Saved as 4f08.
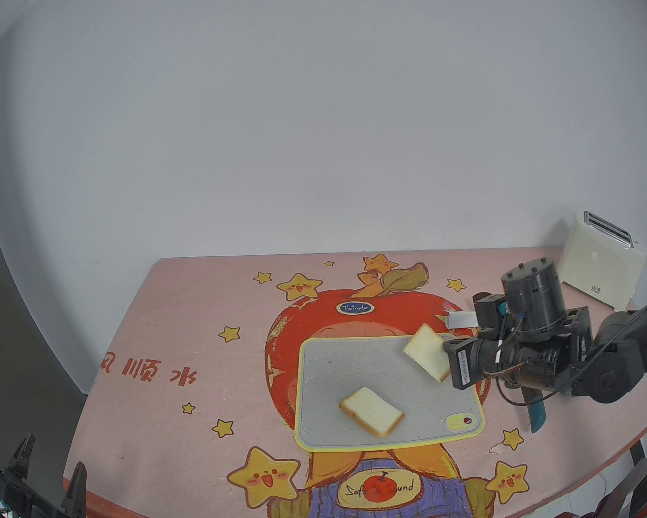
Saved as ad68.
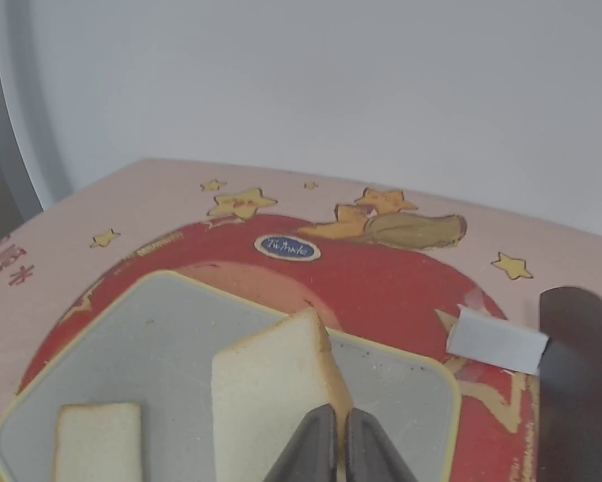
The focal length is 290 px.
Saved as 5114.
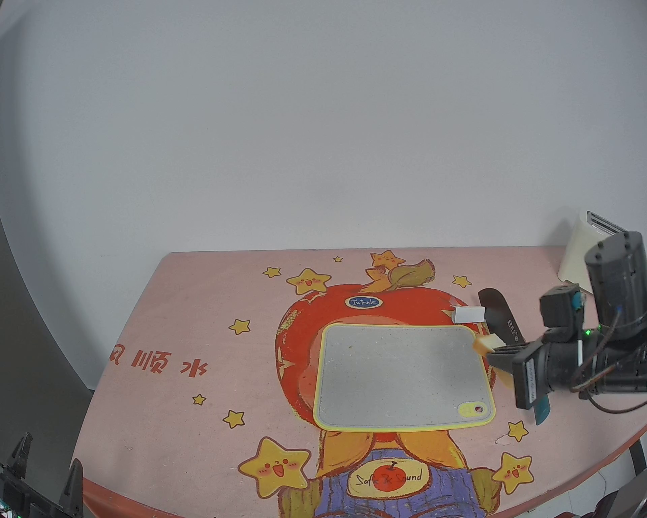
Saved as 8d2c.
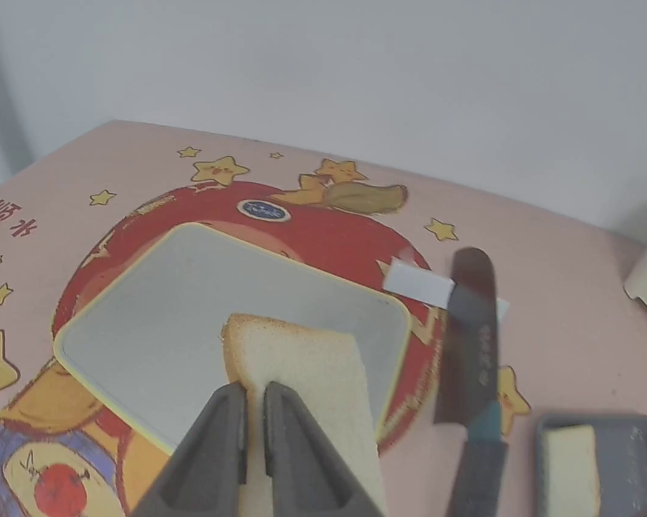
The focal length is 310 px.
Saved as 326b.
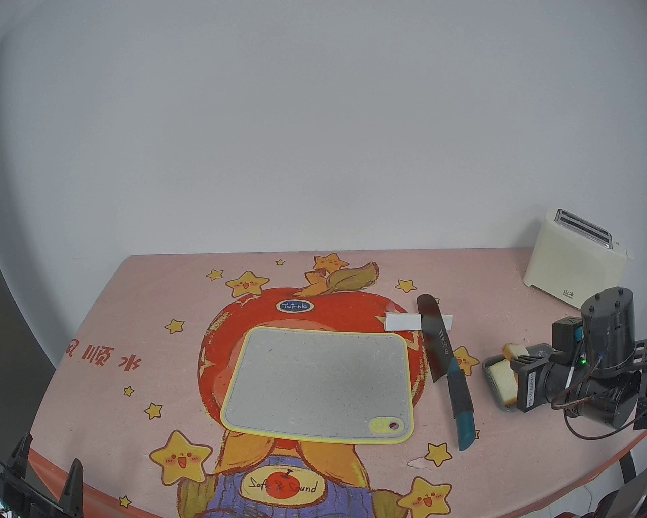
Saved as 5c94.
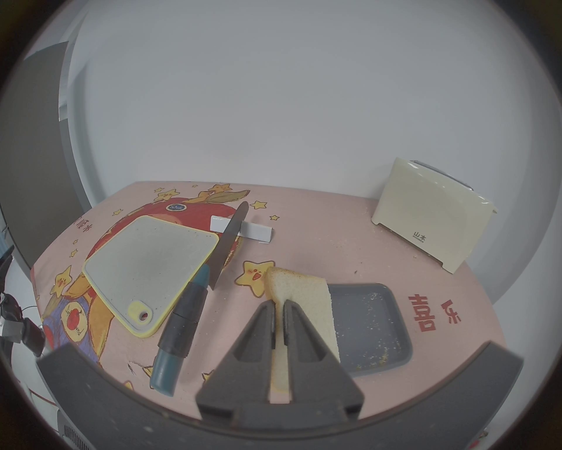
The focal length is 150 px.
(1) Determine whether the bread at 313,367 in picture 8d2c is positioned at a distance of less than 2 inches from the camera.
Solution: no
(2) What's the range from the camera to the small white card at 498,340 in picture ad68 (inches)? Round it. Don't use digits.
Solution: six inches
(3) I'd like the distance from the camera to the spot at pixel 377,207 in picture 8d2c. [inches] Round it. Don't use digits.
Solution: sixteen inches
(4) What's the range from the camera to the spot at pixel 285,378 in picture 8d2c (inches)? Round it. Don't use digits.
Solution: four inches
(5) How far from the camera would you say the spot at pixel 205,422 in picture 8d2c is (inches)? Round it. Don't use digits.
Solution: three inches
